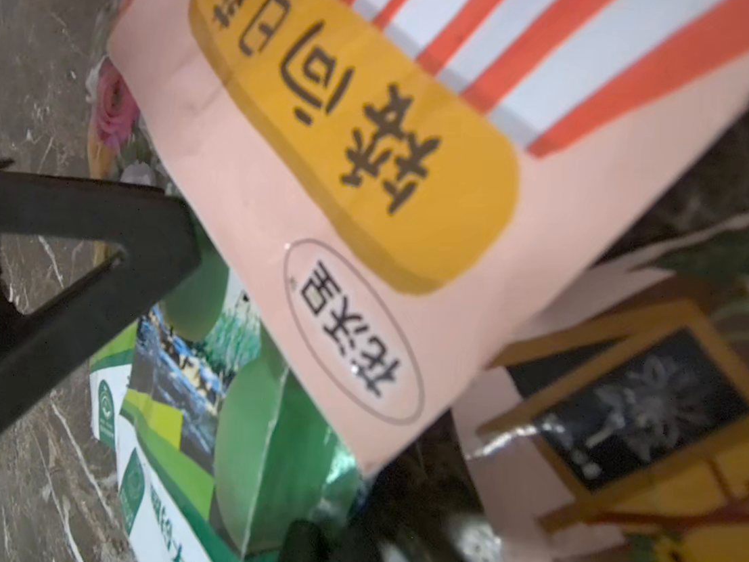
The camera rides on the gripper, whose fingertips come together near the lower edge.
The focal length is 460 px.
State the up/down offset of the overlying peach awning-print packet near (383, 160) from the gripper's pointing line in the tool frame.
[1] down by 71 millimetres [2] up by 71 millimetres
[2] up by 71 millimetres
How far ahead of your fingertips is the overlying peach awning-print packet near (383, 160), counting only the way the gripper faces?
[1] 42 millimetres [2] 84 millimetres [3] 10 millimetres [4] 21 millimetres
[3] 10 millimetres
